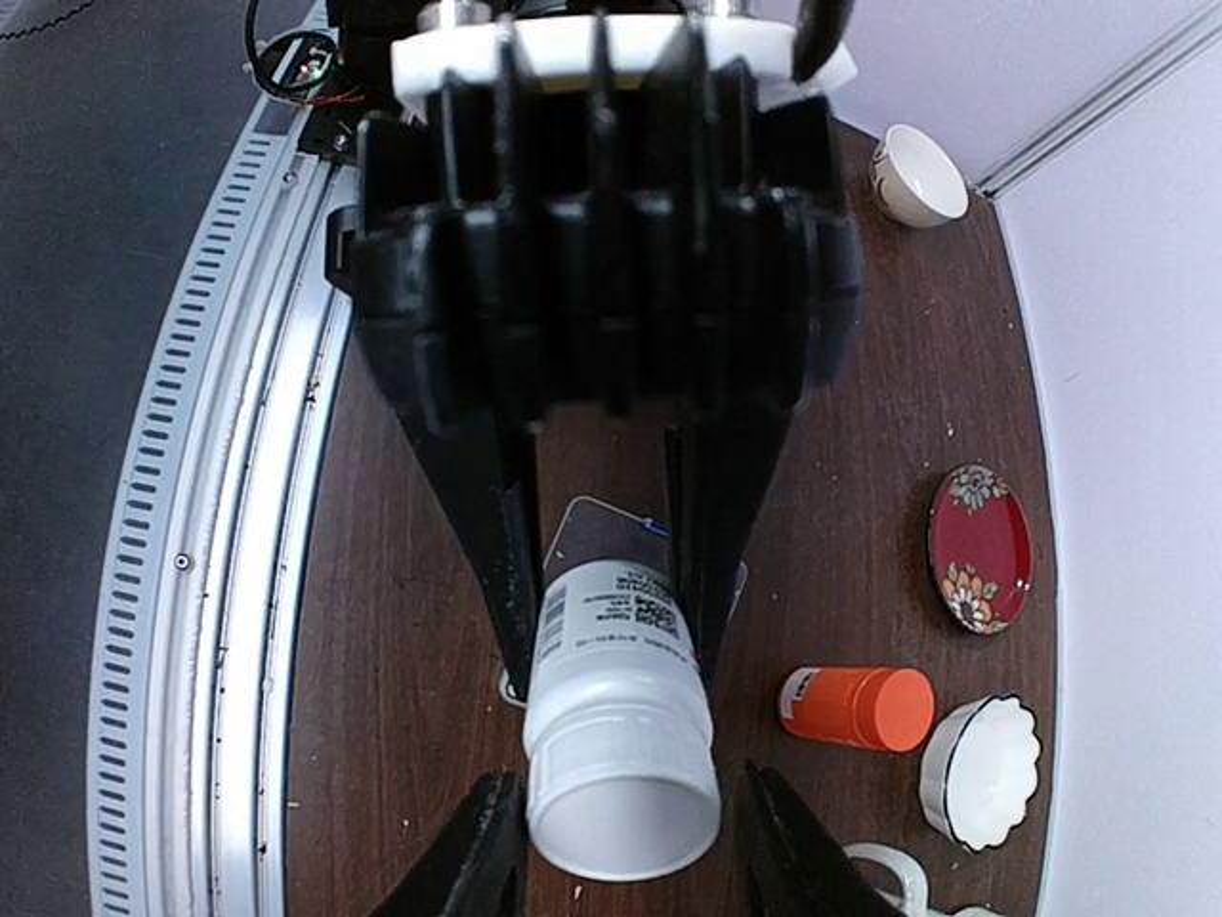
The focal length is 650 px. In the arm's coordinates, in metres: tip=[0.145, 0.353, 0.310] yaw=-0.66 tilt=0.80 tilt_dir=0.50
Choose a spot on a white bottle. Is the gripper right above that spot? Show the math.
White bottle: at (617, 736)
Spot straight below the gripper: (631, 800)
Gap right in the picture ≈ -0.005 m
Gap up in the picture ≈ 0.011 m
Picture right, in the arm's axes = (cos(yaw), sin(yaw)) = (cos(-0.66), sin(-0.66)) = (0.790, -0.613)
Picture up, in the arm's axes = (-sin(yaw), cos(yaw)) = (0.613, 0.790)
Move = gap right × picture right + gap up × picture up = -0.005 × (0.790, -0.613) + 0.011 × (0.613, 0.790) = (0.003, 0.012) m
Goal = tip + move = (0.145, 0.353) + (0.003, 0.012) = (0.148, 0.365) m
Distance to move = √(0.003² + 0.012²) = 0.012 m
Lined up (within 0.02 m)? 0.012 < 0.02, so yes
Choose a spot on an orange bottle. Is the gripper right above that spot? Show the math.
Orange bottle: at (863, 707)
Spot straight below the gripper: (631, 800)
Gap right in the picture ≈ 0.230 m
Gap up in the picture ≈ -0.015 m, ignoring height (the point only appears above the landing spot because of the viewpoint)
Picture right, in the arm's axes = (cos(yaw), sin(yaw)) = (cos(-0.66), sin(-0.66)) = (0.790, -0.613)
Picture up, in the arm's axes = (-sin(yaw), cos(yaw)) = (0.613, 0.790)
Move = gap right × picture right + gap up × picture up = 0.230 × (0.790, -0.613) + (-0.015) × (0.613, 0.790) = (0.173, -0.153) m
Goal = tip + move = (0.145, 0.353) + (0.173, -0.153) = (0.318, 0.200) m
Distance to move = √(0.173² + (-0.153)²) = 0.231 m
Lined up (within 0.02 m)? 0.231 ≥ 0.02, so no
